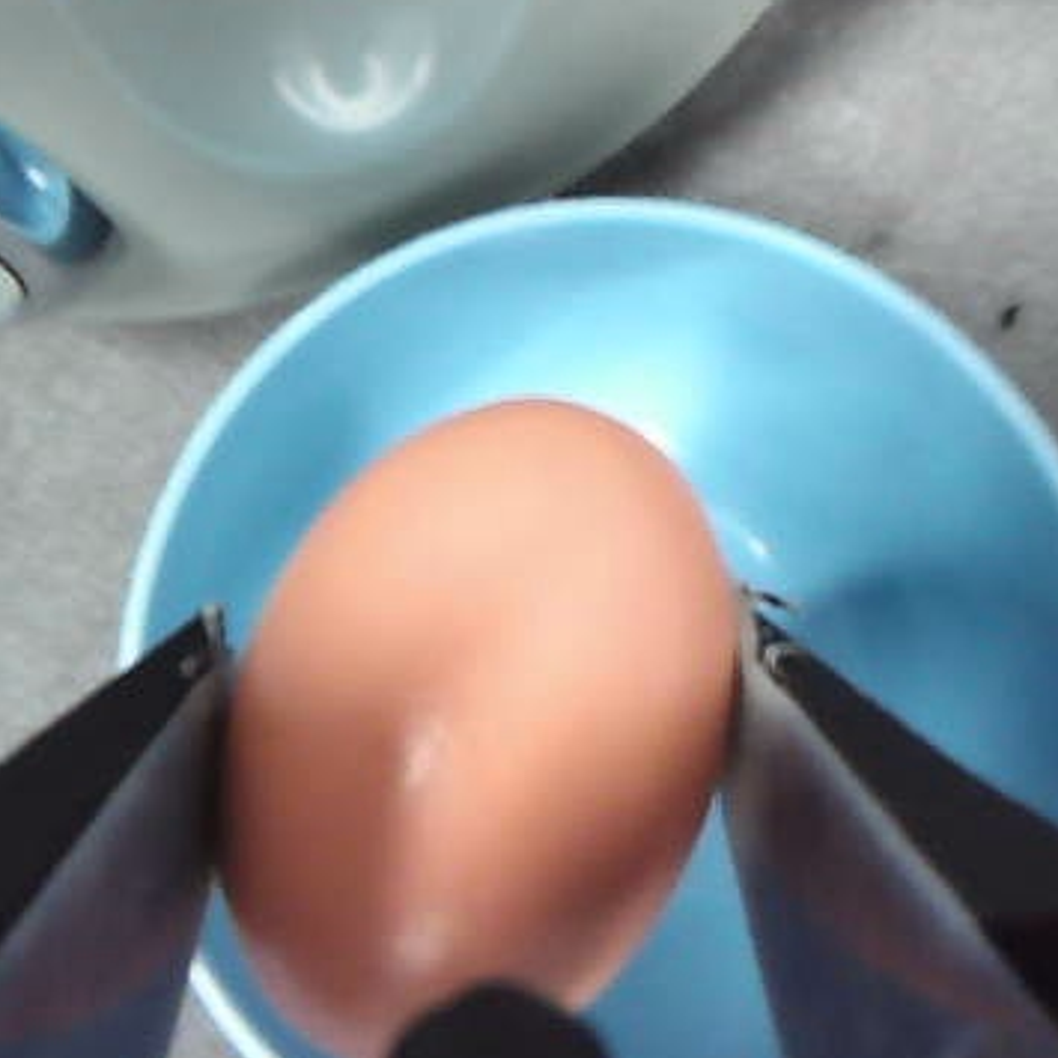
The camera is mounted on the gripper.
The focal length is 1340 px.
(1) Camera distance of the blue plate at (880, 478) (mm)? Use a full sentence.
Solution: From where the picture was taken, the blue plate at (880, 478) is about 187 mm away.
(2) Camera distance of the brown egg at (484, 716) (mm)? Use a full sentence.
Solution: From where the picture was taken, the brown egg at (484, 716) is about 103 mm away.
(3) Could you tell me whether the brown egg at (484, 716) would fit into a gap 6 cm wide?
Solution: Yes.
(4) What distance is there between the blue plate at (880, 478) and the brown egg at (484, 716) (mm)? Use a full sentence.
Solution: The Euclidean distance from the blue plate at (880, 478) to the brown egg at (484, 716) measures 102 mm.
